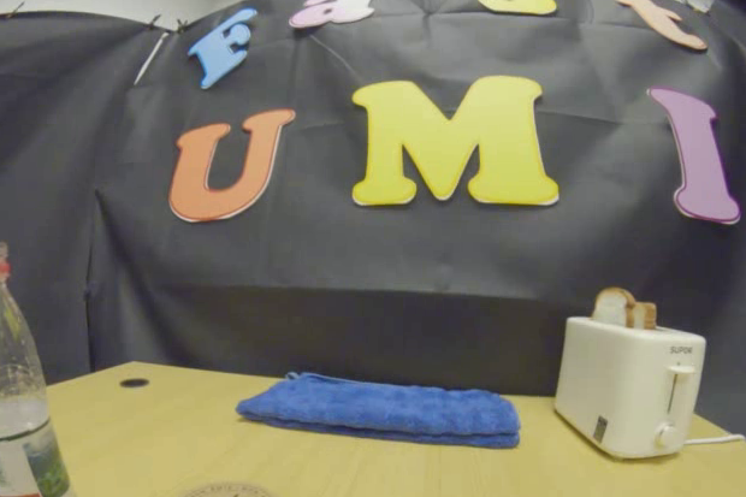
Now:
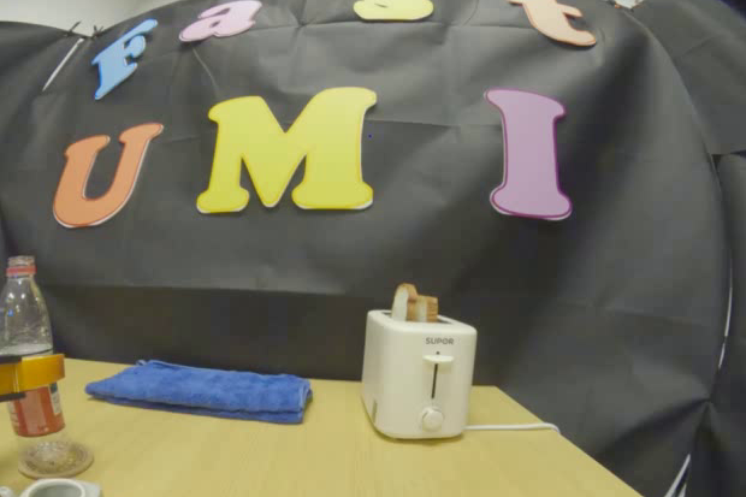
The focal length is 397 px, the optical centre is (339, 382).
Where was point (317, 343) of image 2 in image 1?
[494, 353]
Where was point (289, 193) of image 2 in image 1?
[464, 184]
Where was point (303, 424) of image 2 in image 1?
[517, 447]
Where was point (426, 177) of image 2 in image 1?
[608, 174]
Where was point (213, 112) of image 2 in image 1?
[357, 96]
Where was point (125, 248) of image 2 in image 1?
[265, 244]
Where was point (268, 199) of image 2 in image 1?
[440, 191]
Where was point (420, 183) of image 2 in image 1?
[604, 180]
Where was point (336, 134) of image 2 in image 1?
[507, 123]
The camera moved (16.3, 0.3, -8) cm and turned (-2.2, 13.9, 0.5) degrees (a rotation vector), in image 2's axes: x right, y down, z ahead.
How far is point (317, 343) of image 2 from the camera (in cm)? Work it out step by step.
Match in image 1: (494, 353)
Lens distortion: too large to triangulate
Depth: about 75.1 cm
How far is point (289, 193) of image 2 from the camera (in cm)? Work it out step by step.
Match in image 1: (464, 184)
Lens distortion: too large to triangulate
Depth: about 68.1 cm
